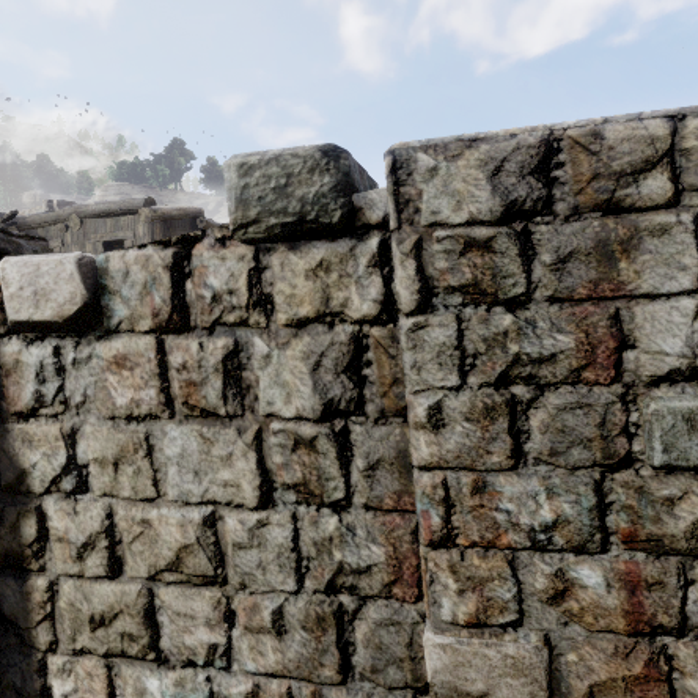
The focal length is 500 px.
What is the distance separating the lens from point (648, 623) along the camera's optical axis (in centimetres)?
185

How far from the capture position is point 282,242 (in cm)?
263

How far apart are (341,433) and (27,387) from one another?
76.1 inches

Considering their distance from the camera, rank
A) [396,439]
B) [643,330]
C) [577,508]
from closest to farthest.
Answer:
[643,330], [577,508], [396,439]

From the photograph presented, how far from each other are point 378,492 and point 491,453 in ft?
2.57

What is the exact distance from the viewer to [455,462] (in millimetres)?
2037

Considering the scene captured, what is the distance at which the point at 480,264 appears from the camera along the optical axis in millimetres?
1944

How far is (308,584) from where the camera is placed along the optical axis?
2.74 meters

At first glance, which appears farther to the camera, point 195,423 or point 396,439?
point 195,423

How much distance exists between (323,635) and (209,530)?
83 cm

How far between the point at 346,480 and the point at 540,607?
42.4 inches

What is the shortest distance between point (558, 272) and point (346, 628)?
6.91 feet

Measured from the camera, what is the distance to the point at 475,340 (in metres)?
1.97

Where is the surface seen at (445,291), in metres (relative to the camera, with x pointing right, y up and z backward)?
(0.40, 0.23, -1.99)

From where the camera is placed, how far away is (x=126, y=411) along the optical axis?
9.85 feet

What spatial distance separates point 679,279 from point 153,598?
3.15 metres

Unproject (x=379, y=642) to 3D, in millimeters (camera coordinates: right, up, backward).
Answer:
(173, -1517, -2636)

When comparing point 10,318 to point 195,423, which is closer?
point 195,423

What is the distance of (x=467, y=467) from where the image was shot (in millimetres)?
2023

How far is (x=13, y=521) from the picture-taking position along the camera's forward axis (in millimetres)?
3313

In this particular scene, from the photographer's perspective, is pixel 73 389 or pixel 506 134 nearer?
pixel 506 134

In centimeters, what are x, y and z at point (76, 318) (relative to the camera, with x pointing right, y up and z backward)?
(-148, 17, -298)

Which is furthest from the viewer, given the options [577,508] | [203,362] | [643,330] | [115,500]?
[115,500]
